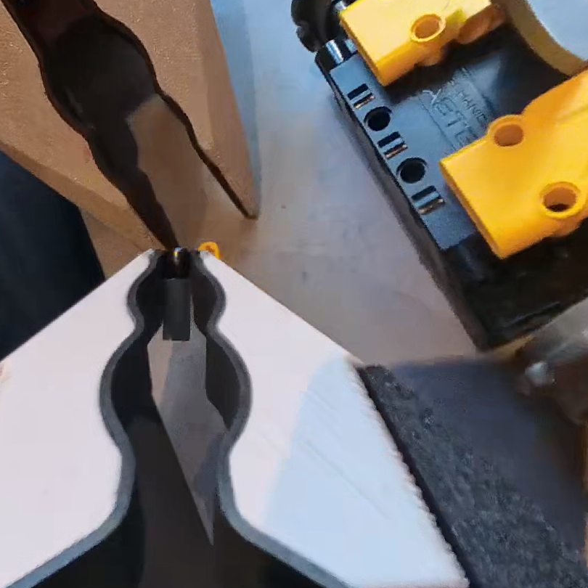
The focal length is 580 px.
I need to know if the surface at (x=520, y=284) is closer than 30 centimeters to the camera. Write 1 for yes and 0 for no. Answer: 1
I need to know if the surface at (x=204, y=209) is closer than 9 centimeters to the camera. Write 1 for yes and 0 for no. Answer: 0
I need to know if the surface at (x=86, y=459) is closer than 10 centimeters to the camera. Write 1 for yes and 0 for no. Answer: 1
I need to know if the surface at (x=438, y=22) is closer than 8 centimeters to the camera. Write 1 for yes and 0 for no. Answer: 0
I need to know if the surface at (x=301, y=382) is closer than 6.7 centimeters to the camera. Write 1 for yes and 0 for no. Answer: 0
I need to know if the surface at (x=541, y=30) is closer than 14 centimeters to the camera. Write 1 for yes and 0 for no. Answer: 1
